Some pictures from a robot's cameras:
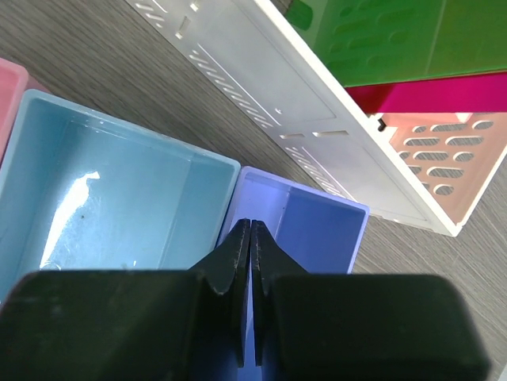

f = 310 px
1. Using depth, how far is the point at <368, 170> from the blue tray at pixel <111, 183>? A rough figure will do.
14 cm.
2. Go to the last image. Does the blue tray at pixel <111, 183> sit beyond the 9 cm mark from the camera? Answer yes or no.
Yes.
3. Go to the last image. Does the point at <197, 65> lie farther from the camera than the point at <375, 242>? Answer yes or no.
No.
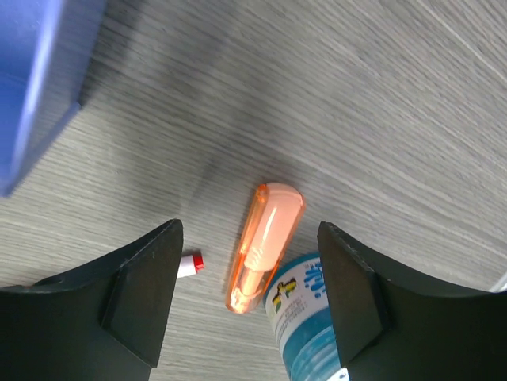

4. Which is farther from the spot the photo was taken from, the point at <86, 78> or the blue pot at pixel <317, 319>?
The blue pot at pixel <317, 319>.
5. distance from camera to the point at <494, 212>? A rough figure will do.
22 cm.
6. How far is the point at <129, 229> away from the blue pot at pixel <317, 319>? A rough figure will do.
10 cm.
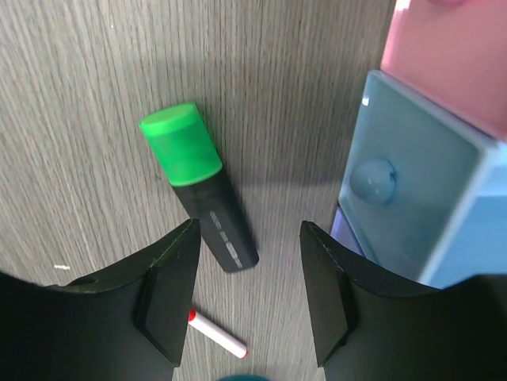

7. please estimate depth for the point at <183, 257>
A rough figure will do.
12 cm.
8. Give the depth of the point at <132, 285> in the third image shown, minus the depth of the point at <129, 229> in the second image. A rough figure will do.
-9 cm.
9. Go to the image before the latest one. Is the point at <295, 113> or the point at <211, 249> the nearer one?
The point at <295, 113>.
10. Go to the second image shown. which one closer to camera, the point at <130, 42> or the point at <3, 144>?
The point at <3, 144>.
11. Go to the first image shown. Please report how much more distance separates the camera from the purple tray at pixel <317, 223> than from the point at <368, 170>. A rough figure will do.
3 cm.
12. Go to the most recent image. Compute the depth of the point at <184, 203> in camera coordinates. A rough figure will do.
15 cm.
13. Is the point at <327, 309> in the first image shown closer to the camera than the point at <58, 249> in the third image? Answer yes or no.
Yes.
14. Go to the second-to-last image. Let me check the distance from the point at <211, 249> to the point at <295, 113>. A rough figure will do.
9 cm.
